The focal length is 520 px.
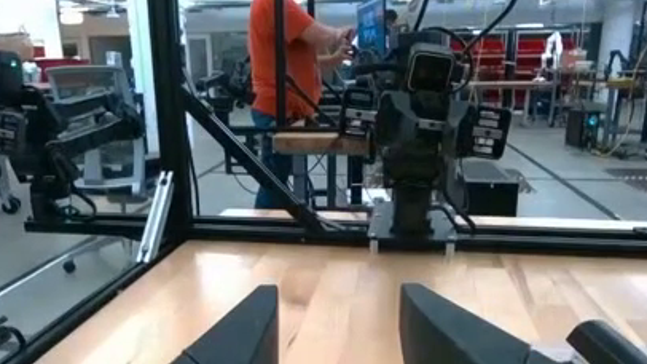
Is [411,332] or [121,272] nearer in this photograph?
[411,332]

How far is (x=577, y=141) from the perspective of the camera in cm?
549.9

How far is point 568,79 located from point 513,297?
219.15 inches

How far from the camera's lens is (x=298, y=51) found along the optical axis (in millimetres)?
2479

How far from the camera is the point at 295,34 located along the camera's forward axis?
239.8 centimetres

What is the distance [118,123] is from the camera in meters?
1.04

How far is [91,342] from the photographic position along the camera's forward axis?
487 mm

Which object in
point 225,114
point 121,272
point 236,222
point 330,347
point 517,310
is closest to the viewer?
point 330,347

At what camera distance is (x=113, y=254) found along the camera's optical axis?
132.15 inches

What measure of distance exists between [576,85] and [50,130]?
558.2 cm

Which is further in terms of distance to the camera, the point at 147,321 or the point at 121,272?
the point at 121,272

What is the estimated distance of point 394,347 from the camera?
1.580 feet

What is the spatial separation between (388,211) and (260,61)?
184.6 cm

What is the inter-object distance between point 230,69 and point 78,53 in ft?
10.99

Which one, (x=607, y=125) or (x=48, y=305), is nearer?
(x=48, y=305)

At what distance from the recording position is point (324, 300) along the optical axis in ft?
1.93

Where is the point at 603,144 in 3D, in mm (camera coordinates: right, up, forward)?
(2841, 371, 5385)

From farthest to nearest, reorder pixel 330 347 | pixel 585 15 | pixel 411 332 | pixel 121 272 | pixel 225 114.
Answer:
pixel 585 15 > pixel 225 114 > pixel 121 272 > pixel 330 347 > pixel 411 332

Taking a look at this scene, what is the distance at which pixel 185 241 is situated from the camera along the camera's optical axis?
0.81 meters

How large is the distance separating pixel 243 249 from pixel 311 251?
10.5cm

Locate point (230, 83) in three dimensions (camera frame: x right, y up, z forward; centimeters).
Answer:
(-44.6, 46.0, 244.3)

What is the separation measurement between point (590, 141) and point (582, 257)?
17.556ft

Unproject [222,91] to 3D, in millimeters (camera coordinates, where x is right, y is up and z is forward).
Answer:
(-471, 412, 2376)
